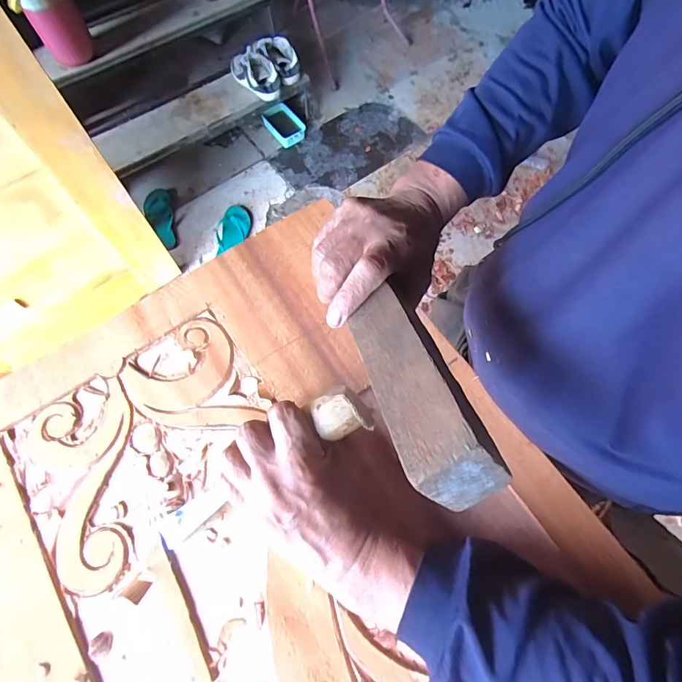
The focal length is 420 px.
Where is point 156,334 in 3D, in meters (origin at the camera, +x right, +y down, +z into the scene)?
(-0.188, -0.008, 0.426)

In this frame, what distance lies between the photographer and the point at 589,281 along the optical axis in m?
0.259

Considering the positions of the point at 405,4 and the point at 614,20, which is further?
the point at 405,4

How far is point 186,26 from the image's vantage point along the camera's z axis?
1253 mm

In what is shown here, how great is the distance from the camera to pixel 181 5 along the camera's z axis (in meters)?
1.283

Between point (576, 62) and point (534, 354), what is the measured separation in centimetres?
25.3

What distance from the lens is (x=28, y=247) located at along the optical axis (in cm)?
102.8

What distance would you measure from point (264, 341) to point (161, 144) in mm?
1216

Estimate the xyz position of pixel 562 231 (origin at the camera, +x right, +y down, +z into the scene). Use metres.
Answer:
(0.144, -0.072, 0.273)

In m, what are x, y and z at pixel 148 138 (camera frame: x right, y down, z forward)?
(-0.629, -0.661, 1.326)

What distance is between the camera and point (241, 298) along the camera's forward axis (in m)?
0.439

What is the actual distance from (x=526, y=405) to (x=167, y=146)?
4.559 feet

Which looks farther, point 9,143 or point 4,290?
point 4,290

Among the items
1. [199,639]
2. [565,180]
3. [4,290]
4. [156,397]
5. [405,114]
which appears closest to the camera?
[565,180]

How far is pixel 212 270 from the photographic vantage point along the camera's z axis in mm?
449

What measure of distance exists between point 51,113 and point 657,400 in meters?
1.108

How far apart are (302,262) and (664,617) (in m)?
0.405

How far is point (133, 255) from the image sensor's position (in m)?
1.231

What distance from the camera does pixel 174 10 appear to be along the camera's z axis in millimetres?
1283

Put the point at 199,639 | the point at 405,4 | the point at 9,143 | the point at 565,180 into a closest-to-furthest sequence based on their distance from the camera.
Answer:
the point at 565,180 < the point at 199,639 < the point at 9,143 < the point at 405,4

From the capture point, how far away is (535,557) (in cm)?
37.1

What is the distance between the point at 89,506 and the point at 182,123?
134.3 cm

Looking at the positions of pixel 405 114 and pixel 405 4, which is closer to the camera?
pixel 405 114
